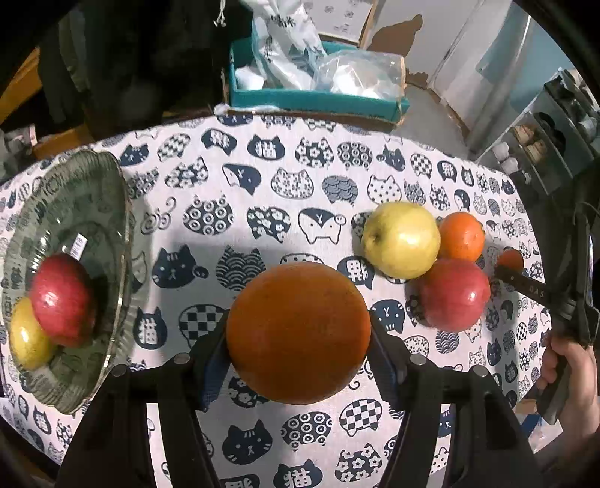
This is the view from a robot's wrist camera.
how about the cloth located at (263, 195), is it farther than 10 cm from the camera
yes
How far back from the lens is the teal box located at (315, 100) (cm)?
Roughly 32.3 cm from the viewpoint.
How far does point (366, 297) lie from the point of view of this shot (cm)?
I'd estimate 20.0 cm.
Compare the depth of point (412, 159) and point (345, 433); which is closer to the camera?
Point (345, 433), I think.
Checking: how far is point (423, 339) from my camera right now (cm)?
Somewhere near 19.6 cm.
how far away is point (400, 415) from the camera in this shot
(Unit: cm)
Close to 15.8 cm.
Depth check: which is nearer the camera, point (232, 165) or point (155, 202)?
It's point (155, 202).
